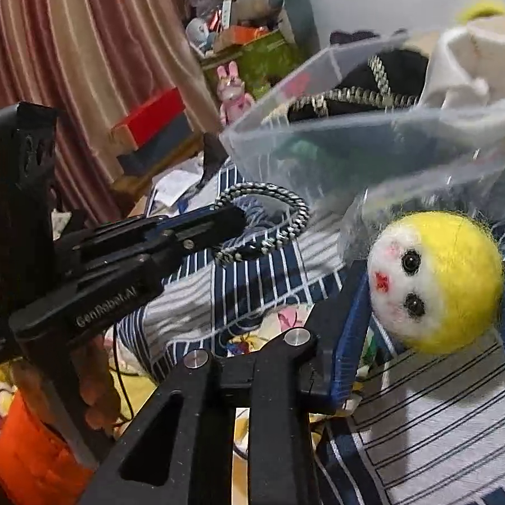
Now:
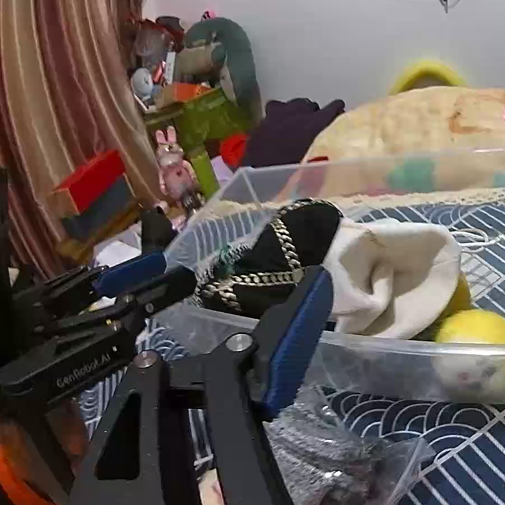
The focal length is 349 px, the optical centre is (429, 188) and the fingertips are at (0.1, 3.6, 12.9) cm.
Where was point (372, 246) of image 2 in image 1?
[472, 53]
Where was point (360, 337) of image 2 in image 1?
[464, 109]
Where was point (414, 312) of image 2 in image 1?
out of view
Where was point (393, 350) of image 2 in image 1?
[492, 116]
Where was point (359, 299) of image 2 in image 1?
[463, 80]
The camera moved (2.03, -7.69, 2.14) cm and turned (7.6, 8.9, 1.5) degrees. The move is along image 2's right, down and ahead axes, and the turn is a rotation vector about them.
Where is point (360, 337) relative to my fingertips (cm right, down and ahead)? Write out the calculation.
In image 1: (464, 109)
Lens distortion: too large to triangulate
Estimated depth ~ 13.4 cm
Right of the camera ~ -2.9 cm
Down from the camera ~ 6.2 cm
From the fingertips = (right, down, depth) - fingertips = (-2.9, 6.2, 13.4) - (0.1, 3.6, 12.9) = (-3.0, 2.6, 0.5) cm
Would closing now pinch that exact spot? no
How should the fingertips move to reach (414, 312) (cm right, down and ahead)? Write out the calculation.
In image 1: out of view, so can't triangulate
Estimated depth ~ 16.4 cm
Right of the camera ~ -0.8 cm
Down from the camera ~ 6.1 cm
From the fingertips = (right, down, depth) - fingertips = (-0.8, 6.1, 16.4) - (0.1, 3.6, 12.9) = (-0.9, 2.5, 3.5) cm
Would closing now pinch that exact spot? no
